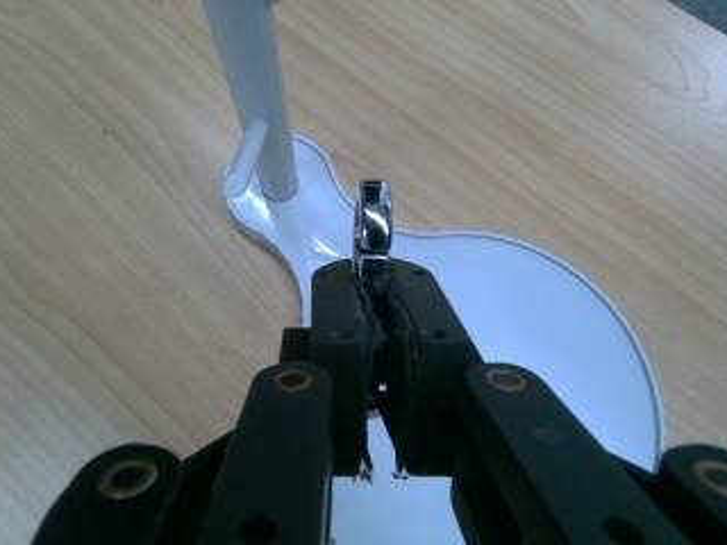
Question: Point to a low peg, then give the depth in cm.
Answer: 248,160, 17 cm

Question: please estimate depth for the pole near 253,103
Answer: 18 cm

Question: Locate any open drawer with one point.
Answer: I can't spot any open drawer.

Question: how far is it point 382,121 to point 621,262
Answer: 15 cm

